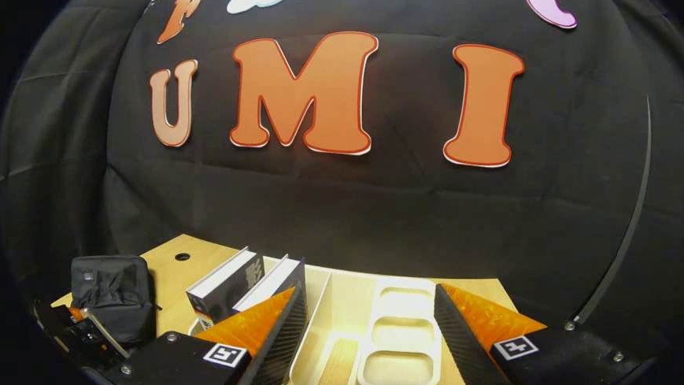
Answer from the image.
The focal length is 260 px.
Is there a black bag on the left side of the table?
Yes, there is.

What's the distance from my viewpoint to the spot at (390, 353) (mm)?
258 mm.

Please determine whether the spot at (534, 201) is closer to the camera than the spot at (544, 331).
Nope.

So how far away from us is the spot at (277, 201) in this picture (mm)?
657 mm.

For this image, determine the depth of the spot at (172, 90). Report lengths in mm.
630 mm.

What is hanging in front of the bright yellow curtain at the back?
The curtain at the back is black, not yellow, and it has colourful cut-out letters on it.

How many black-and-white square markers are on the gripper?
There are two square markers on the gripper.

